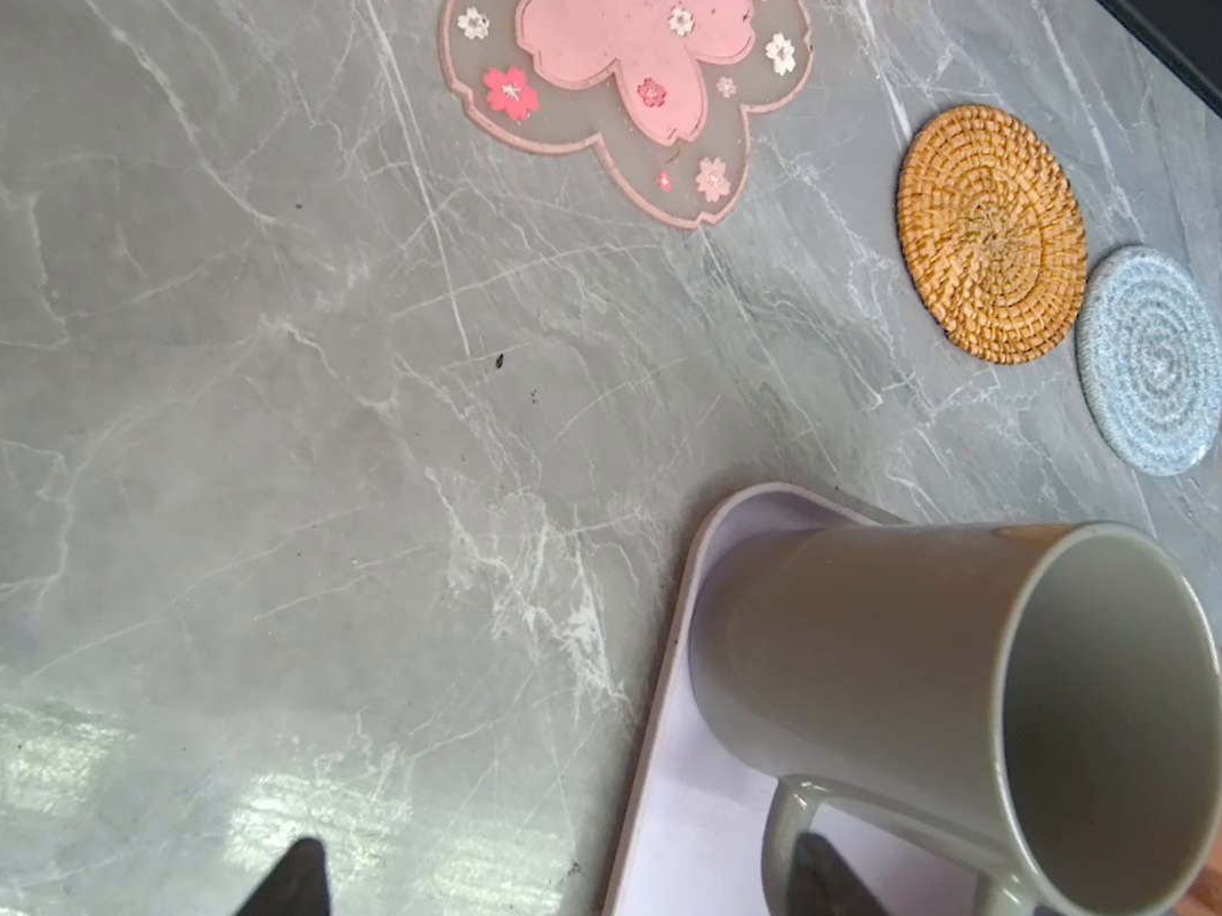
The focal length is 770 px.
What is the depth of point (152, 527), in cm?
20.2
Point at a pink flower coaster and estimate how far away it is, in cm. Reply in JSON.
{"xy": [622, 22], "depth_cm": 27.4}
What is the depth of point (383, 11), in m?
0.241
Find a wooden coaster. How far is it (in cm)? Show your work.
Location: (994, 241)
Edges: (945, 113), (1039, 356)
Span in the image = sqrt((1039 - 945)**2 + (356 - 113)**2) = 261 px
True span ~ 10.7 cm
Distance from the camera = focal length * true span / span in the image = 770 * 10.7 / 261 = 31.6 cm
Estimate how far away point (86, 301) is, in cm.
20.2
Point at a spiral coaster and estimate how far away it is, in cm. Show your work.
Location: (1147, 335)
Edges: (1151, 250), (1151, 473)
Span in the image = 473 - 250 = 223 px
True span ~ 10.4 cm
Distance from the camera = focal length * true span / span in the image = 770 * 10.4 / 223 = 35.9 cm
